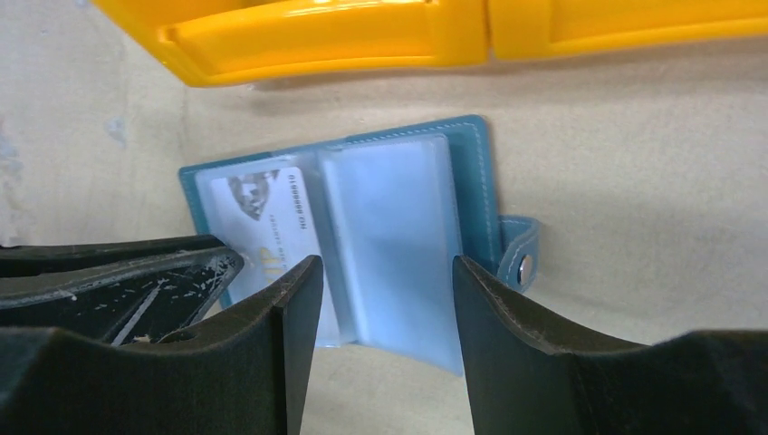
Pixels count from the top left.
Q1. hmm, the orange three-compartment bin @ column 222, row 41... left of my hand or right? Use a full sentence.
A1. To bring the tool in line with the orange three-compartment bin @ column 222, row 41, nudge it left.

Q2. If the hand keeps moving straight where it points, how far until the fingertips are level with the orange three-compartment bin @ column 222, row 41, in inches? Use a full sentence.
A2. The forward offset of the orange three-compartment bin @ column 222, row 41 from the gripper's fingertips along the tool axis is 2.0 in.

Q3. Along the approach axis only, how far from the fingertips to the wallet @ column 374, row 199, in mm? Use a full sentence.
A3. Counting only the direction the gripper points, the wallet @ column 374, row 199 is ahead of the jaw tips by 28 mm.

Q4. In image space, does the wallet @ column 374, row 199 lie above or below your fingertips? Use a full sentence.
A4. In the 2D image, the wallet @ column 374, row 199 is above the fingertips.

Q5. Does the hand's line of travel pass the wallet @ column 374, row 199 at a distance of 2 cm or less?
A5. yes

